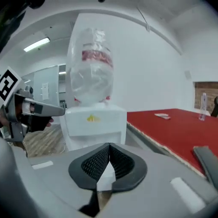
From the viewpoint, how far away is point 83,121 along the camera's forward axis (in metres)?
0.235

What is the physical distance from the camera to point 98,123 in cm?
24.8

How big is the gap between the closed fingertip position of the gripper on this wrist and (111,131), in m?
0.165

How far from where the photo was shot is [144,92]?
25.09 inches

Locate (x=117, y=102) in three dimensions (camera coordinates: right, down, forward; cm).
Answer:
(8.0, -5.7, 58.6)

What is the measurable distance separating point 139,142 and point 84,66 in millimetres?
399

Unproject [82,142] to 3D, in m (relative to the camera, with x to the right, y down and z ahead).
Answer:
(-0.125, 0.161, 0.274)

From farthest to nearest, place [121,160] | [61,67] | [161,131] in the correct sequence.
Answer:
1. [61,67]
2. [161,131]
3. [121,160]

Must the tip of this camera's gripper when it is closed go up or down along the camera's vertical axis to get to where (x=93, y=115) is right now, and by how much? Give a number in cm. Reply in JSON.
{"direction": "up", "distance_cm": 2.7}

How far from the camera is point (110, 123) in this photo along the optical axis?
0.259 meters

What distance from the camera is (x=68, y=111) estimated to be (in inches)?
8.94

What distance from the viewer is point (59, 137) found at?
4.143 feet

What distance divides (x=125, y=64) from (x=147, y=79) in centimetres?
29.8

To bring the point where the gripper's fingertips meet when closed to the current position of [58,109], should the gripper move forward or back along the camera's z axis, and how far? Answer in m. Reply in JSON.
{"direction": "forward", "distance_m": 0.035}

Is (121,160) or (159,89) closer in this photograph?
(121,160)

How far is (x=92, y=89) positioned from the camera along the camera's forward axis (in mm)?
278

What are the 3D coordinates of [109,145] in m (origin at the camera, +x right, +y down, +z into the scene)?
(0.000, 0.060, 0.098)

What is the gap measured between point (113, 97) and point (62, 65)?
2721 millimetres

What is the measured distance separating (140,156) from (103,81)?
0.286 m

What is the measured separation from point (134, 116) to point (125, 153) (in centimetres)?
43.9

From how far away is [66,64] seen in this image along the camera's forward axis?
43.6 cm

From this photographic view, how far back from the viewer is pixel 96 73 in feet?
0.842

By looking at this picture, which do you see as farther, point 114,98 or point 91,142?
point 114,98

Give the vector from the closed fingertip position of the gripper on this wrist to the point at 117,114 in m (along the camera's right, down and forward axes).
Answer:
(0.040, -0.030, 0.155)

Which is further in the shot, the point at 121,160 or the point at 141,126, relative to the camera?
the point at 141,126

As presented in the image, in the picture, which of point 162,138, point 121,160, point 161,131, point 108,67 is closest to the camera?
point 121,160

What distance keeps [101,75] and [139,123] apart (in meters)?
0.313
